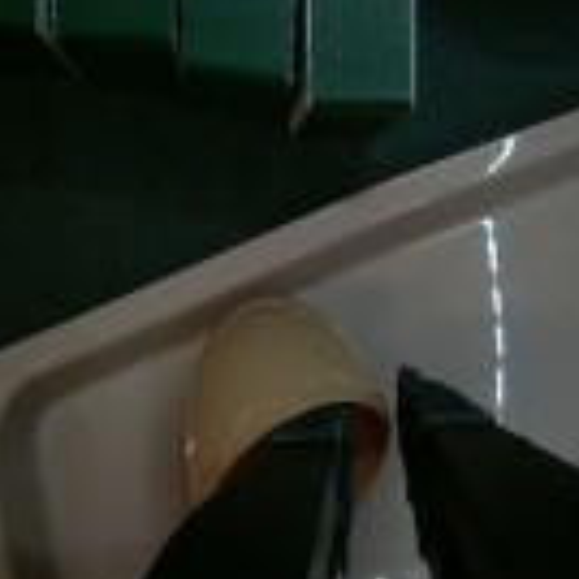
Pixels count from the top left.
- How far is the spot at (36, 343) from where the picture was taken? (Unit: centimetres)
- 15.9 centimetres
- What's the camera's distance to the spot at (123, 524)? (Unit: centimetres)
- 17.0 centimetres
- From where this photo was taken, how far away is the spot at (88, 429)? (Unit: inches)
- 6.7 inches
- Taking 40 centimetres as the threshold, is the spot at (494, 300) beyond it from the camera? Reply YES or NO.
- NO
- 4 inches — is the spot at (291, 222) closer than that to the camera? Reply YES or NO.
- NO
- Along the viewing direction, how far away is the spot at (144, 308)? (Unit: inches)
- 6.3 inches
